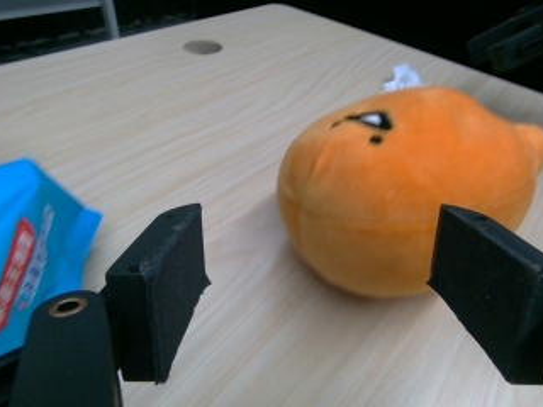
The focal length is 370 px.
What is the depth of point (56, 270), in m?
0.18
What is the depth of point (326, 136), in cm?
17.7
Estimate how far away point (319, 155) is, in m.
0.17
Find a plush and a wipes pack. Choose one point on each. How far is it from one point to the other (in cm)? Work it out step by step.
Plush: pixel (413, 150), depth ≈ 16.3 cm
Wipes pack: pixel (11, 228), depth ≈ 15.8 cm
Gap in the image plane ≈ 17.8 cm
Depth gap = 16.3 - 15.8 = 0.5 cm
Distance = √(gap in the image plane² + depth gap²) = √(17.8² + 0.5²) = 17.8 cm
